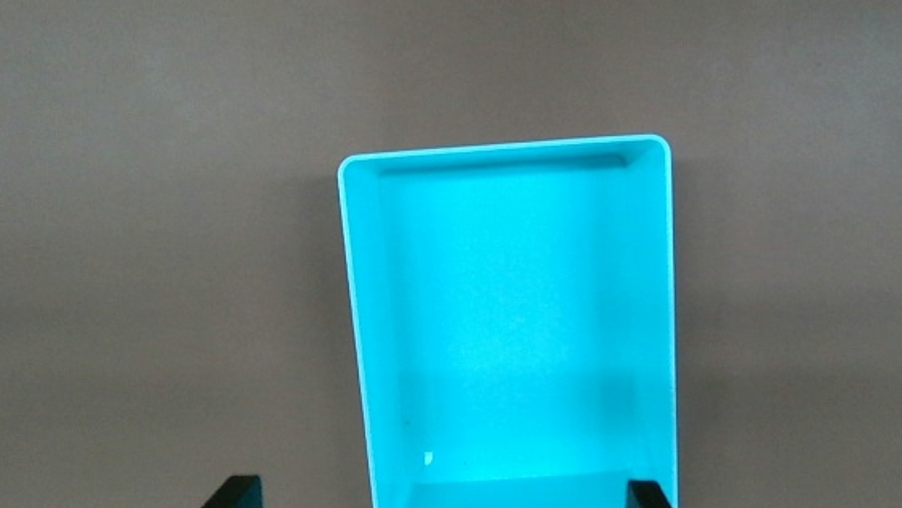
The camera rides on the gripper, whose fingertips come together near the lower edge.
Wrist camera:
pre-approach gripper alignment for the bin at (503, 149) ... 2 centimeters to the right and 11 centimeters up
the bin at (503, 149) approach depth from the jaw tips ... 31 centimeters
